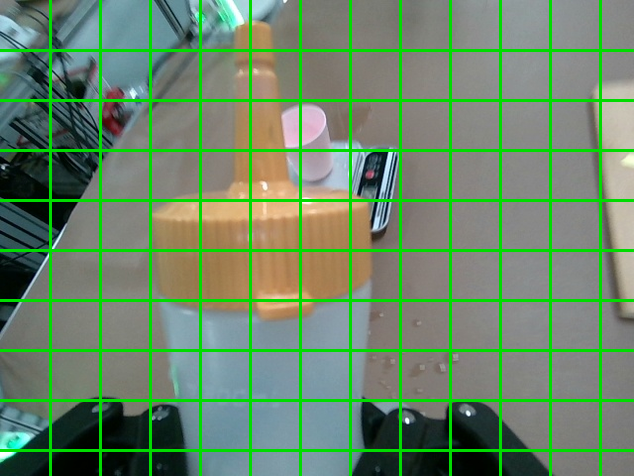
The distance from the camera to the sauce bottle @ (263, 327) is 7.7 cm.
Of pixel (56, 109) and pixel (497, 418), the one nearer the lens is pixel (497, 418).
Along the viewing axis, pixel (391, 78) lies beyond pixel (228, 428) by 59.6 cm.
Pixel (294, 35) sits 83.6 cm from the camera.
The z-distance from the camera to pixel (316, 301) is 7.9 cm.
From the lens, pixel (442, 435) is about 10.3 cm away.
